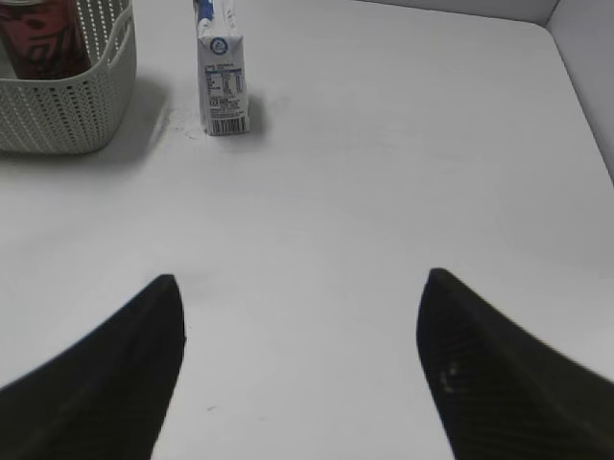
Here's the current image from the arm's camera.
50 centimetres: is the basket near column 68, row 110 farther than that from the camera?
no
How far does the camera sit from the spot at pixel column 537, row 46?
58.1 centimetres
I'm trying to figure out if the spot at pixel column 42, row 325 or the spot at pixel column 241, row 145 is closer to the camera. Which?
the spot at pixel column 42, row 325
